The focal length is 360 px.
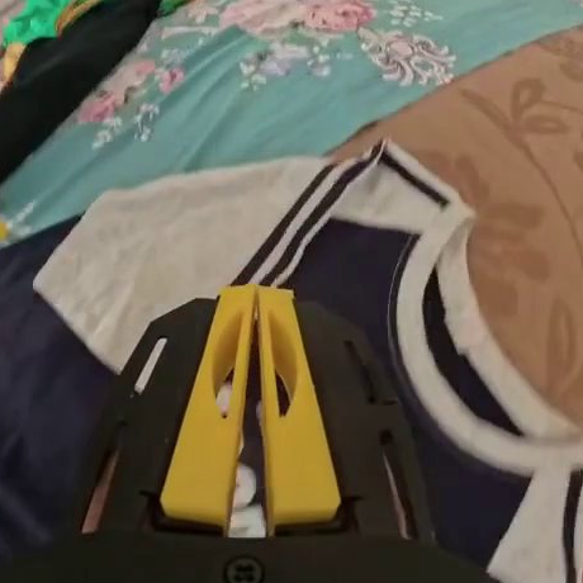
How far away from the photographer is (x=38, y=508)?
0.704ft

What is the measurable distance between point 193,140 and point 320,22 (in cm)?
29.0

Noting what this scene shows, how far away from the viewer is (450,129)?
1.150ft

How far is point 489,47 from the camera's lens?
0.40 m

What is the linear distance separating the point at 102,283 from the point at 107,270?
1.4 cm

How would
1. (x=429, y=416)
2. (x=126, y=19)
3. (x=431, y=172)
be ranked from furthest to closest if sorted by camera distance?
(x=126, y=19), (x=431, y=172), (x=429, y=416)

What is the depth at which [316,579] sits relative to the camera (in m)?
0.04

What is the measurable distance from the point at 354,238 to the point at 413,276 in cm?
6.0

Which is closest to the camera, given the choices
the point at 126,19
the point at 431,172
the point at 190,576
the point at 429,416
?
the point at 190,576

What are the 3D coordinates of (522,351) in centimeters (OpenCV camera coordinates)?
(19.2, 4.8, 26.1)

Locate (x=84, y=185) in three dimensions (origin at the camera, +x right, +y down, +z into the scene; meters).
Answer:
(-0.241, -0.128, 0.362)

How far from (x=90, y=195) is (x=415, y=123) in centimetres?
37.3

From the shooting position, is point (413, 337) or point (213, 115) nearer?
point (413, 337)

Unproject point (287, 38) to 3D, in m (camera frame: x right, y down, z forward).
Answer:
(0.006, -0.357, 0.434)

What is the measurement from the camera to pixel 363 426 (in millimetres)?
75

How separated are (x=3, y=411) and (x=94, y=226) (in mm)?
212

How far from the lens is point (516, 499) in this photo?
21.5 centimetres

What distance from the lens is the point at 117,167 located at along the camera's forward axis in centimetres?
36.6

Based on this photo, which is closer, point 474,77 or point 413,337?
point 413,337

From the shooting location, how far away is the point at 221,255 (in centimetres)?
30.8

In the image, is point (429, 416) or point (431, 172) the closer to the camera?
point (429, 416)

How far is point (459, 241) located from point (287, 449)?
0.28 meters

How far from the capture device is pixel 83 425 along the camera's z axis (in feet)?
0.82
